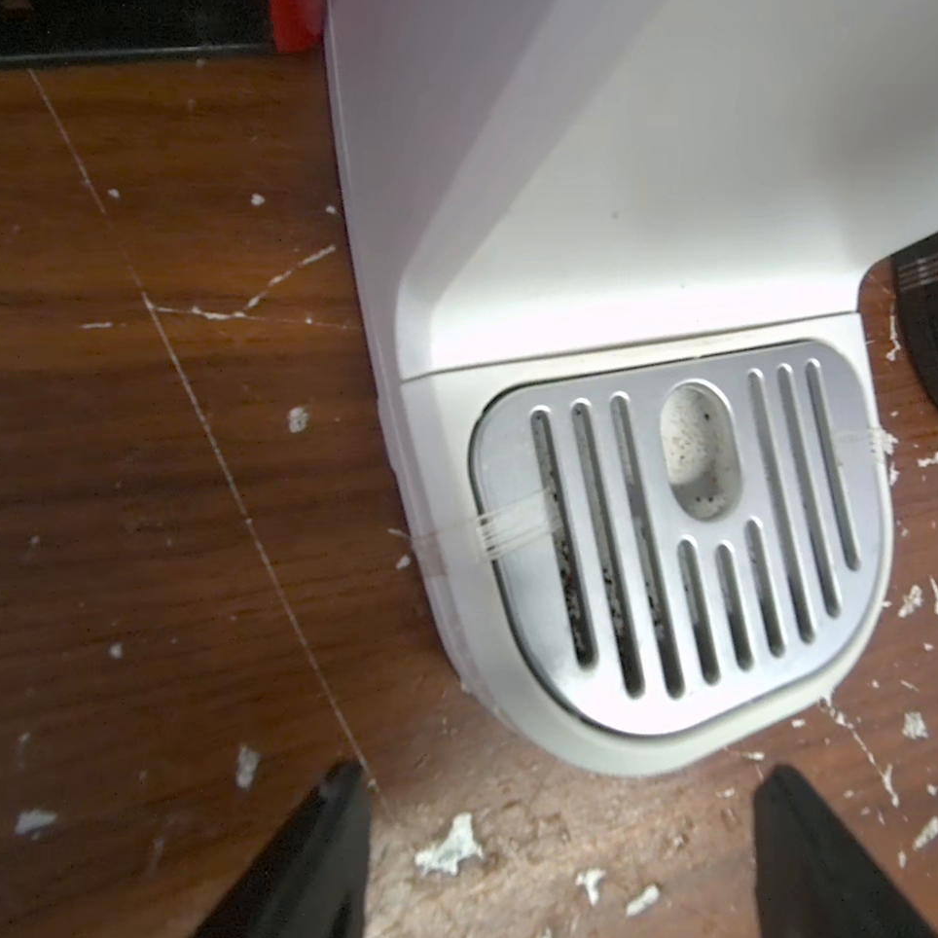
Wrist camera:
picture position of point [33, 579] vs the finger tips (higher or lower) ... higher
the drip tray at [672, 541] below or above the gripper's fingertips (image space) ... above
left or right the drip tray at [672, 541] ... right
